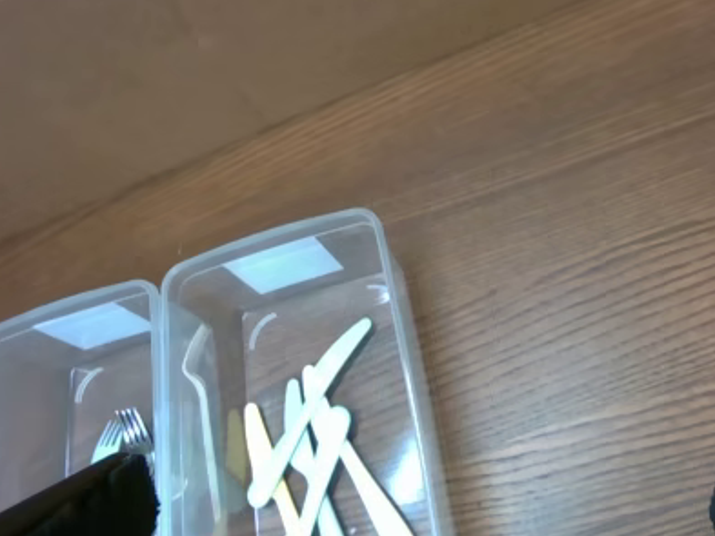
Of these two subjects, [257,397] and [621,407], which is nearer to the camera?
[621,407]

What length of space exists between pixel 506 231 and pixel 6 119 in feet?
1.492

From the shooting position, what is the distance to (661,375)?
41.1cm

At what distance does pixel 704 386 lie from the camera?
397mm

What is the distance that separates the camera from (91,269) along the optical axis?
2.170ft

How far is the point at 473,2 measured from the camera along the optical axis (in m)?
0.534

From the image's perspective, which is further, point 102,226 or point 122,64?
point 102,226

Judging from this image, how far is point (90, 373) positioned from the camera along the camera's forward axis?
60.9cm

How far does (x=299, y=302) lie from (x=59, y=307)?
0.647 feet

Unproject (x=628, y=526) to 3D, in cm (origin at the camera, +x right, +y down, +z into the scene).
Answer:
(18.7, 17.8, 38.7)

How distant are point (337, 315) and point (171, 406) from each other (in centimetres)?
15.4

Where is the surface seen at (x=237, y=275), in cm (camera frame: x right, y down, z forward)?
(-9.7, 0.6, 50.6)

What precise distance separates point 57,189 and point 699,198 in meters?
0.631

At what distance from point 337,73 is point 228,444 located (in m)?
0.361

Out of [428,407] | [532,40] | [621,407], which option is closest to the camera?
[621,407]

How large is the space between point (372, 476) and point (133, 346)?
0.275 m

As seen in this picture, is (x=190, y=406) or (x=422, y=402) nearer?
(x=422, y=402)

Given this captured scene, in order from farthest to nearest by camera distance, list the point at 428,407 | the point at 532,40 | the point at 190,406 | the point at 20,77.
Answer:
the point at 532,40 > the point at 20,77 > the point at 190,406 > the point at 428,407

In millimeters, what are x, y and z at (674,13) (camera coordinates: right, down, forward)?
(293, -236, 510)

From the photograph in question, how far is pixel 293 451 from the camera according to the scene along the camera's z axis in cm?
48.9

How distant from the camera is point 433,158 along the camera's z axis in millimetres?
552

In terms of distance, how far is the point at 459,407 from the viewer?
0.460m

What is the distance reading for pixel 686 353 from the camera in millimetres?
409
